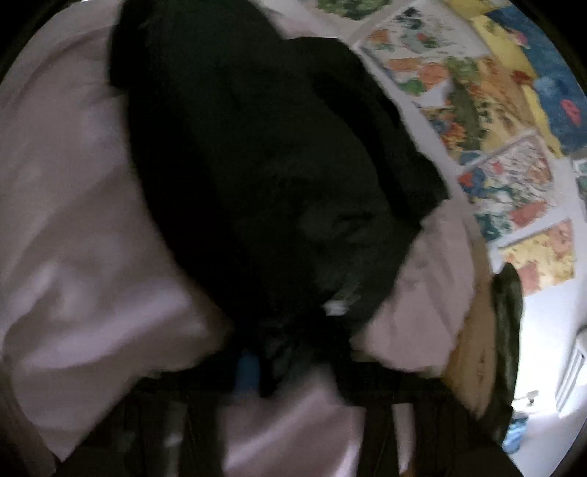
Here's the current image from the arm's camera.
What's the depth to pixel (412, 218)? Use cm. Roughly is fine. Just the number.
31
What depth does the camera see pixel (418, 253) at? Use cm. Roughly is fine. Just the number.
30
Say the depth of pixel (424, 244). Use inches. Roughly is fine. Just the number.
13
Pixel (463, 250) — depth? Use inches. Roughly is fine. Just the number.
13
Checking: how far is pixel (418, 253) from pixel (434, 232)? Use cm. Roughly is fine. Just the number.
8
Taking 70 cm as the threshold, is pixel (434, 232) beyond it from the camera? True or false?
false
